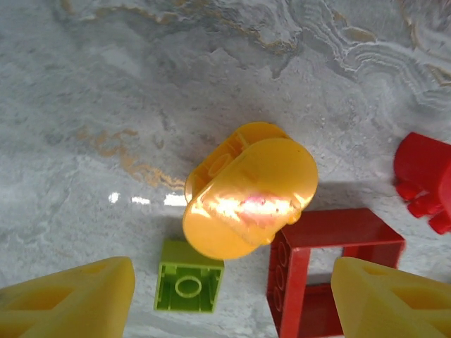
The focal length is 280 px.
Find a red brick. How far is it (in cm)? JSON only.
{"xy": [426, 182], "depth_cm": 13.1}
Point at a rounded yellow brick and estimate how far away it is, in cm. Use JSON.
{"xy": [250, 191], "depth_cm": 11.3}
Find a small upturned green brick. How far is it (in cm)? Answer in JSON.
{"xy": [189, 285], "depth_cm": 14.4}
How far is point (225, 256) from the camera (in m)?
0.12
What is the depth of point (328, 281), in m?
0.18
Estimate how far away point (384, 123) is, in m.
0.14
